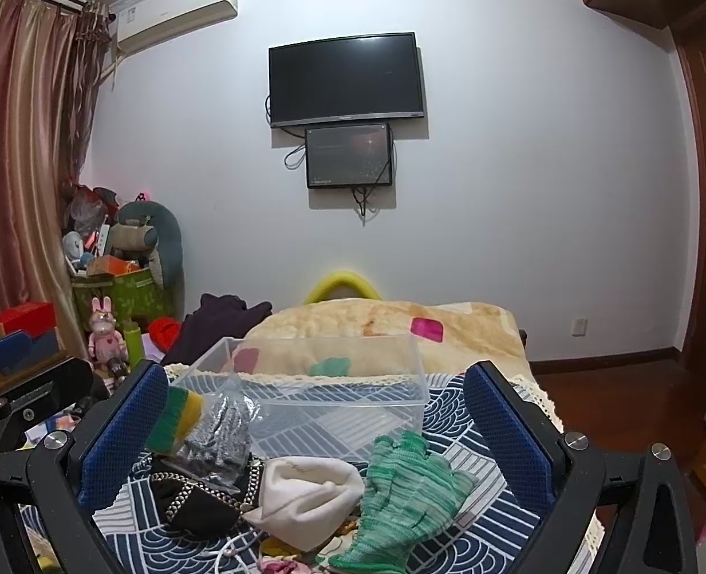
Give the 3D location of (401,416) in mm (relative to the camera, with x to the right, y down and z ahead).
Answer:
(43, 112, 293)

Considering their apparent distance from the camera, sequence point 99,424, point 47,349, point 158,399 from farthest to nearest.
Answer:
point 47,349
point 158,399
point 99,424

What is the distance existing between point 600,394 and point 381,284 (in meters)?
1.31

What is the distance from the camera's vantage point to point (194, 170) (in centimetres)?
170.2

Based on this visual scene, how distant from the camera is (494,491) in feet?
0.81

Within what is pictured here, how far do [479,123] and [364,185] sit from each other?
63.8 centimetres

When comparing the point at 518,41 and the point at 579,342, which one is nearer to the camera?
the point at 518,41

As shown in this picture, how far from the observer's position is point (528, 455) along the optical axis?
0.250 ft

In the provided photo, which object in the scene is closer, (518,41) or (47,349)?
(47,349)

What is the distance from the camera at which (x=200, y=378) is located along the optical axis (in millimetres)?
371

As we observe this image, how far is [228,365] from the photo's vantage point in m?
0.45

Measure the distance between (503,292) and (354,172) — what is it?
0.92 metres

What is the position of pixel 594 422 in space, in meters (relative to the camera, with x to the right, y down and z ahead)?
(1.108, 0.618, 1.243)

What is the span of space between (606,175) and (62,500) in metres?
2.04

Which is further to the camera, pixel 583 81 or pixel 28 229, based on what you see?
pixel 583 81

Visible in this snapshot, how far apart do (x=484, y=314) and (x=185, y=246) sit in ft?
5.21

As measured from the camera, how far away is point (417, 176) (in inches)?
61.90

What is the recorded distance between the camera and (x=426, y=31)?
1.38 m

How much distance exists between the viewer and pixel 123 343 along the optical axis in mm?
1047

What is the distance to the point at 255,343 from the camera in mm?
453

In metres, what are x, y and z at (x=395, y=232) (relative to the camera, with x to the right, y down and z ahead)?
(0.204, -0.252, 1.650)

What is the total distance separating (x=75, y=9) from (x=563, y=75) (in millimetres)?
2955

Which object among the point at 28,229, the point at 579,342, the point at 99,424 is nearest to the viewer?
the point at 99,424
